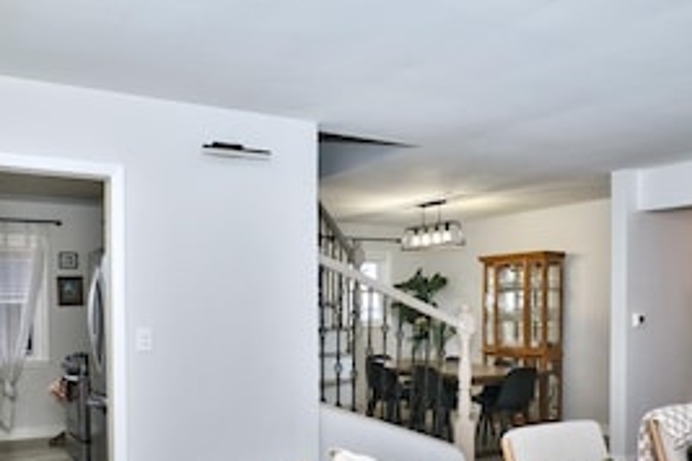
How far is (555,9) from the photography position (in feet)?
9.52

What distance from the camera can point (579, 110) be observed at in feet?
14.1

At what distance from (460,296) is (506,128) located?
16.6 ft

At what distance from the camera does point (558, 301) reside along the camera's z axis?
305 inches

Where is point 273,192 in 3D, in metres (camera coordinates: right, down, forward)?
(-0.44, -0.20, 4.43)

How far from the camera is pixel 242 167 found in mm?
4347

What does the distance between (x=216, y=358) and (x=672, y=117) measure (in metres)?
3.04

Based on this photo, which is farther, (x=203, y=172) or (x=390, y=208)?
(x=390, y=208)

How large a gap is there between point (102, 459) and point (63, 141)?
2.73 m

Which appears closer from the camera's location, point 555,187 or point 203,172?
point 203,172

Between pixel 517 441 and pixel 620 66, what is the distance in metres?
1.82

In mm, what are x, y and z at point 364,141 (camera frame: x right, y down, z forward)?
(128, -605, 5370)

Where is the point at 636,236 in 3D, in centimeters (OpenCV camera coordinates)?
(242, 9, 615)

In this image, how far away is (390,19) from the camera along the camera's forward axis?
300 cm

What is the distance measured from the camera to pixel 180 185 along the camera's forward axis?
414cm

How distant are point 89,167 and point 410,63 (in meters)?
1.74

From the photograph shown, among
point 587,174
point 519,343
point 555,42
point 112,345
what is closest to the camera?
point 555,42

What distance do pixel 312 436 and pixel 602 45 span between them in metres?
2.70

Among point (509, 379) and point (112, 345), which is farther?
point (509, 379)

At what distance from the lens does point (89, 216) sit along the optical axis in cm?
770

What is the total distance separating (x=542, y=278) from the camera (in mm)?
7729

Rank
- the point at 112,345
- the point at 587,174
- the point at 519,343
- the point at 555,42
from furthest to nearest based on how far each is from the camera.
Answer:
the point at 519,343, the point at 587,174, the point at 112,345, the point at 555,42

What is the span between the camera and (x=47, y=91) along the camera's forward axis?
12.6 ft
